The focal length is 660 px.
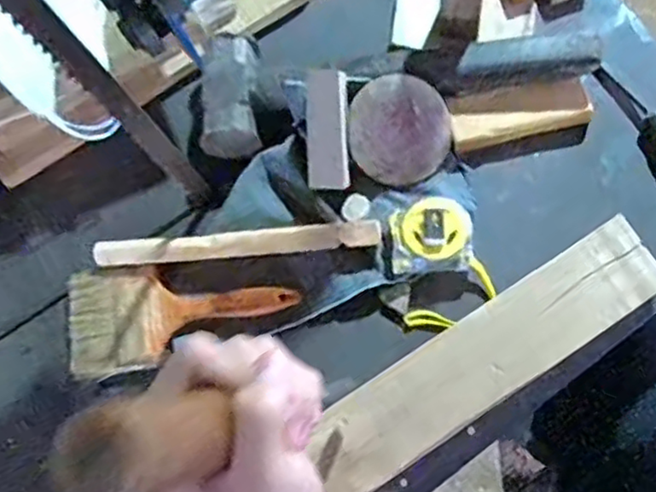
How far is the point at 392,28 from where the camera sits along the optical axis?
64.8 centimetres

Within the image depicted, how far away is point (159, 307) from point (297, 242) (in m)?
0.127

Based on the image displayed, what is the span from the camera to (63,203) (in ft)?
2.111

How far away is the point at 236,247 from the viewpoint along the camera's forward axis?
57.4cm

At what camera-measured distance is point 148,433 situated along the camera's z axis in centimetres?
20.0

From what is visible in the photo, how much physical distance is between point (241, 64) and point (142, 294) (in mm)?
218

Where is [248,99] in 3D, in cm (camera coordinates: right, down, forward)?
(-6.5, -12.6, 60.2)

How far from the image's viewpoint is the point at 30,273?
2.063 feet

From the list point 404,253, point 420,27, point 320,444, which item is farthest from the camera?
point 420,27

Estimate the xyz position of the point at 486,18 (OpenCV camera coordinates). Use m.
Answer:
(0.155, -0.219, 0.632)

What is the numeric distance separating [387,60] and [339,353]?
0.860ft

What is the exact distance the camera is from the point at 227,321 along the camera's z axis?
0.572 metres

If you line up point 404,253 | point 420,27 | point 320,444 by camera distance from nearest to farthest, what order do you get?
point 320,444 < point 404,253 < point 420,27

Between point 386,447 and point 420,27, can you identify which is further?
point 420,27

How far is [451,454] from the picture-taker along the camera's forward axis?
52.9 cm

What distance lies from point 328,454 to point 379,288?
147mm

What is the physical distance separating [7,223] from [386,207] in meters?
0.334

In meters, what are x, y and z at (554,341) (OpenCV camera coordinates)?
(0.180, 0.076, 0.496)

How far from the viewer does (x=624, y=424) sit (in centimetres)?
54.9

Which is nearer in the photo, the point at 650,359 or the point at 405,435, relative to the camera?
the point at 405,435

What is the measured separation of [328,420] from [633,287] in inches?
10.44

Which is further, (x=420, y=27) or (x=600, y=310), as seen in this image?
(x=420, y=27)

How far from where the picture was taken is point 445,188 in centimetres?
58.8
